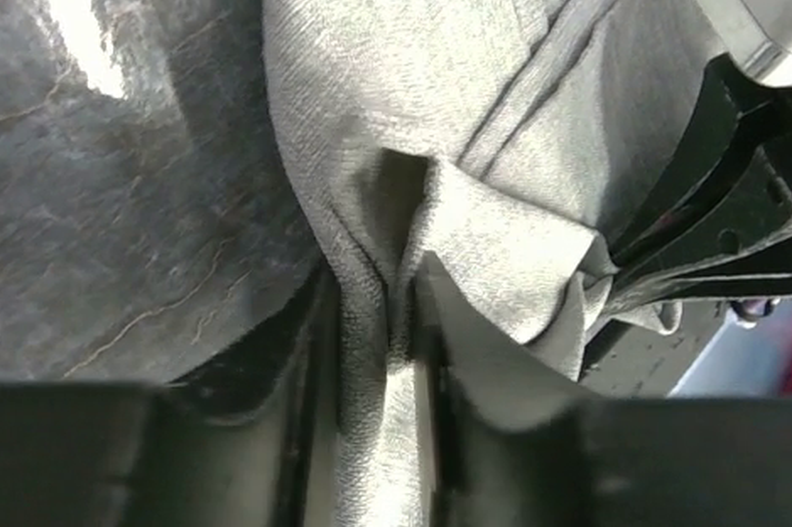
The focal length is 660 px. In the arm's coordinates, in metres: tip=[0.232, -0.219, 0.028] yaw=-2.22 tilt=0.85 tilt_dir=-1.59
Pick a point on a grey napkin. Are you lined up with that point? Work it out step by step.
Grey napkin: pixel (488, 48)
Spot straight below the gripper: (377, 267)
Error right in the image ≈ 0.057 m
Error up in the image ≈ 0.039 m
Image right, in the arm's axes = (cos(yaw), sin(yaw)) = (cos(-2.22), sin(-2.22)) = (-0.605, -0.797)
Image up, in the arm's axes = (-sin(yaw), cos(yaw)) = (0.797, -0.605)
Move = error right × image right + error up × image up = 0.057 × (-0.605, -0.797) + 0.039 × (0.797, -0.605) = (-0.003, -0.069) m
New position = tip + move = (0.232, -0.219) + (-0.003, -0.069) = (0.229, -0.288) m
Distance to move = √((-0.003)² + (-0.069)²) = 0.069 m
Lined up (within 0.02 m)? 0.069 ≥ 0.02, so no
